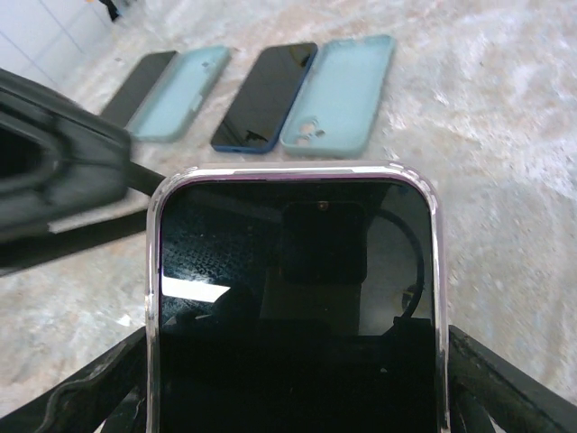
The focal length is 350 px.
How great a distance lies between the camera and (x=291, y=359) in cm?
8.5

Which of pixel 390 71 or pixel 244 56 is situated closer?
pixel 390 71

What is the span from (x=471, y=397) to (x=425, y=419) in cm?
1.2

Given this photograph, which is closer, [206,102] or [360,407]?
[360,407]

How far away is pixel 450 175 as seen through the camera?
244 millimetres

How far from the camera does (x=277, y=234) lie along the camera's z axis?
87mm

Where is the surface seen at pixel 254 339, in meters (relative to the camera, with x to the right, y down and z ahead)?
(-0.009, 0.030, 0.086)

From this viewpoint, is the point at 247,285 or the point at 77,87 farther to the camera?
the point at 77,87

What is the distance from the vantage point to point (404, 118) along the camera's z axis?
28.6 centimetres

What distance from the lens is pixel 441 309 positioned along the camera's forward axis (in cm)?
8.4

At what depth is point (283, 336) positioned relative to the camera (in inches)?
3.36

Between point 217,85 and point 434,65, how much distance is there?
23.2 centimetres

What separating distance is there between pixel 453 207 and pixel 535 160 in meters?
0.062

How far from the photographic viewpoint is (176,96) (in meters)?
0.414

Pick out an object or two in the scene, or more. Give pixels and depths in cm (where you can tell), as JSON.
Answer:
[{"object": "clear case", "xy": [152, 271]}, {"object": "phone", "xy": [293, 271], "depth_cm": 8.6}]

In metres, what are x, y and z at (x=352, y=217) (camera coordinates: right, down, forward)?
(0.015, 0.000, 0.086)

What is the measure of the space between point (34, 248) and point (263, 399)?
112mm

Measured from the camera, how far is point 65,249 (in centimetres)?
14.1
